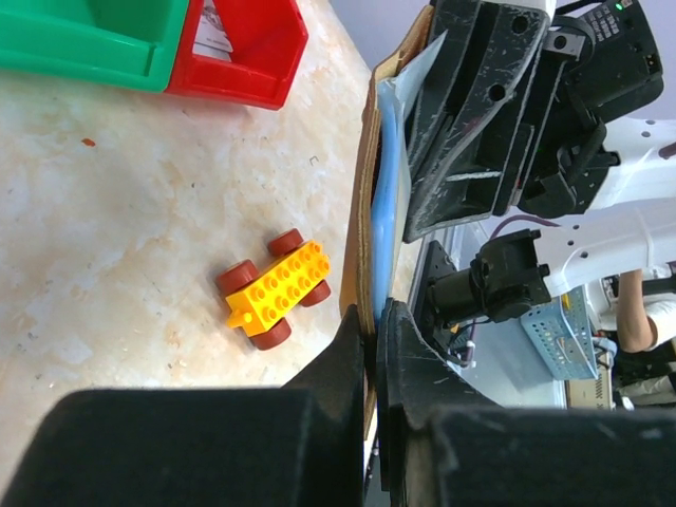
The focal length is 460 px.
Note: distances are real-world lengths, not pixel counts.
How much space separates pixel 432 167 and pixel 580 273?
13.31 inches

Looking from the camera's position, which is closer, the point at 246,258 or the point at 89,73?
the point at 89,73

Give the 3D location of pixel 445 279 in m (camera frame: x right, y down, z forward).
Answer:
(0.134, 0.032, 0.560)

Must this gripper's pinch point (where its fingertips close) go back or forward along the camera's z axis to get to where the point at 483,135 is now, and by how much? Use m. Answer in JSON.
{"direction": "forward", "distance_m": 0.080}

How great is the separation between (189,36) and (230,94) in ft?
0.21

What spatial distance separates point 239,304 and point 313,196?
0.17 meters

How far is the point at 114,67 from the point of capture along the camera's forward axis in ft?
0.89

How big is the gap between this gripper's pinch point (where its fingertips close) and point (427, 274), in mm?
449

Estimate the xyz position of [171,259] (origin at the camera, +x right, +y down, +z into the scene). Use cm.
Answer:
(-10.6, 0.4, 30.5)

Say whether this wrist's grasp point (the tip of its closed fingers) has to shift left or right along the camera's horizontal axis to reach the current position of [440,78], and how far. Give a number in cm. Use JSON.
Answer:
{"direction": "right", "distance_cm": 3.3}

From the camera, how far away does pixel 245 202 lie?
1.231ft

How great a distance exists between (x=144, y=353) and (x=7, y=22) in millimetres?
175

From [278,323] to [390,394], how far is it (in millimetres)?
252

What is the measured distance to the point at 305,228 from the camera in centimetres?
42.8

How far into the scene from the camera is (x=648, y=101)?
28.1 centimetres

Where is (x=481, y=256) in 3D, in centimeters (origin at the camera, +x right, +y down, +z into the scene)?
(16.8, 0.3, 52.2)

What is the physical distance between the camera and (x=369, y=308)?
0.380 ft

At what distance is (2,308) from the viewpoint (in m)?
0.23

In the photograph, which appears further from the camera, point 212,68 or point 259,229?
point 259,229

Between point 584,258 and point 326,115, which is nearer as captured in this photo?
point 584,258

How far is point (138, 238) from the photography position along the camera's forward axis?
0.29 meters

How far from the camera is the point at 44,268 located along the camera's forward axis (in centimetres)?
24.5

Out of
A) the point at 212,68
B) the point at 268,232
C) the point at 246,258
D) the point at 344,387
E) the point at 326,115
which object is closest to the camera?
the point at 344,387

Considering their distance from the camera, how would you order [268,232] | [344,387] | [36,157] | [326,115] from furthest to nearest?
[326,115] → [268,232] → [36,157] → [344,387]

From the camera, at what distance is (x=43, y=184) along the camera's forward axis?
25.7cm

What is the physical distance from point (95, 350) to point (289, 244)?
0.16 m

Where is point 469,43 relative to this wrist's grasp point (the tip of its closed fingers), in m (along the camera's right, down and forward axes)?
(0.047, -0.117, 0.058)
